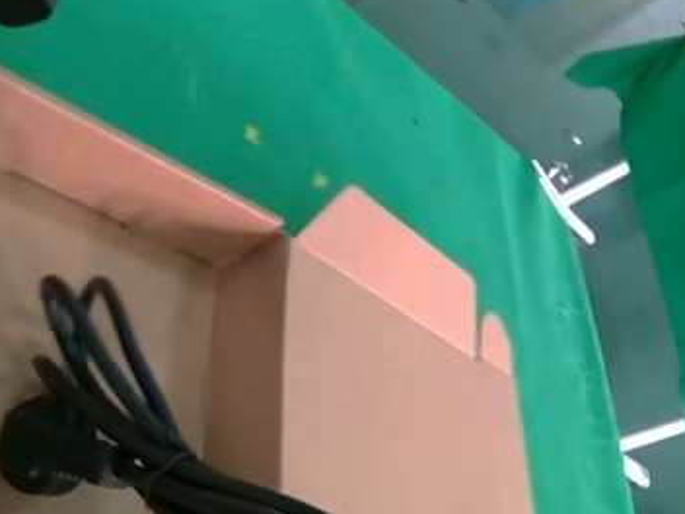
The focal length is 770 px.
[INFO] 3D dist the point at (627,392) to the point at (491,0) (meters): 1.78
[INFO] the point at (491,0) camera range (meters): 3.26
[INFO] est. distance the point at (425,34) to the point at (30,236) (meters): 2.47
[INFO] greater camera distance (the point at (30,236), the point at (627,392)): point at (627,392)
